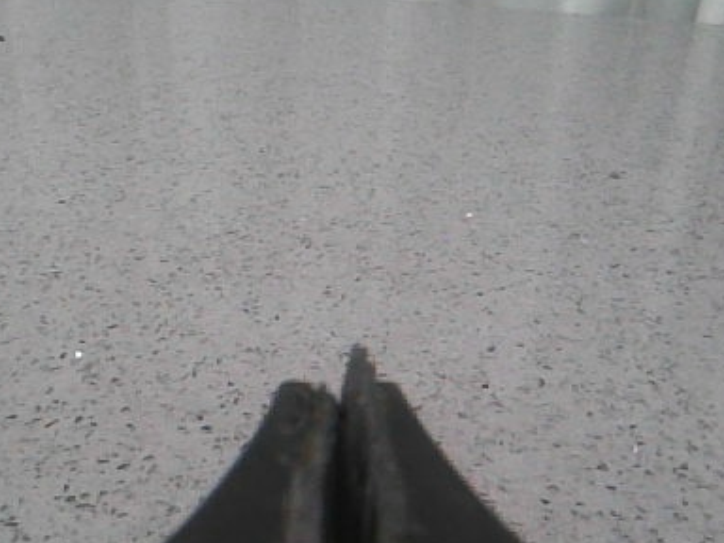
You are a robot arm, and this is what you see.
Which is the closer of the two, the spot at x=266, y=485 or the spot at x=200, y=321?
=> the spot at x=266, y=485
What is the true 3D distance from the spot at x=717, y=489 to the spot at x=625, y=355?
=> 57 millimetres
Looking at this photo, what's the depth of the spot at x=317, y=523?
=> 85 millimetres
Out of the spot at x=636, y=213 and the spot at x=274, y=521, which is closer in?
=> the spot at x=274, y=521
Along the viewing direction, how far away is the spot at x=717, y=489?
=> 230 millimetres
600 millimetres: is the spot at x=625, y=355 farther than that from the camera?
=> no
If I drew a straight line from the spot at x=266, y=485 to the spot at x=317, y=523, how long would it be?
=> 7 millimetres
